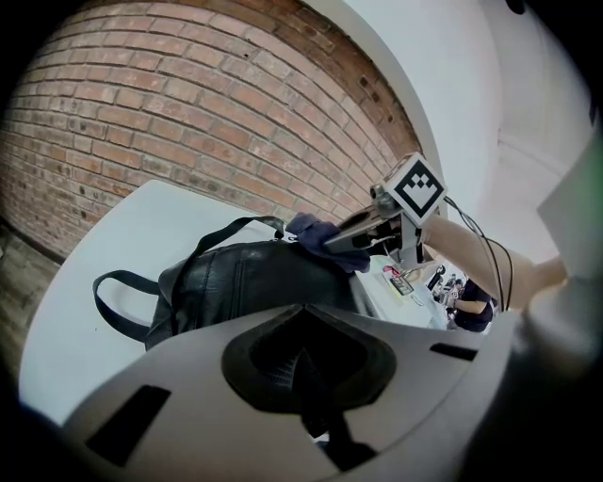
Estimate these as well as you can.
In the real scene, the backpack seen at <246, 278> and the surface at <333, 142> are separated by 512 millimeters, point to point.
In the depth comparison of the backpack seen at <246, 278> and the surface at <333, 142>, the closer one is the backpack seen at <246, 278>.
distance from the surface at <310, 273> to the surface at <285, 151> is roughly 403 millimeters
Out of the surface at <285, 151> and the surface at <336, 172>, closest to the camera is the surface at <285, 151>.
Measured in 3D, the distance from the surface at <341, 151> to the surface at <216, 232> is 503 millimeters.
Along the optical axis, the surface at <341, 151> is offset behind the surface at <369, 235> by 289 millimeters.
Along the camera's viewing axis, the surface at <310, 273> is 212 millimeters out.
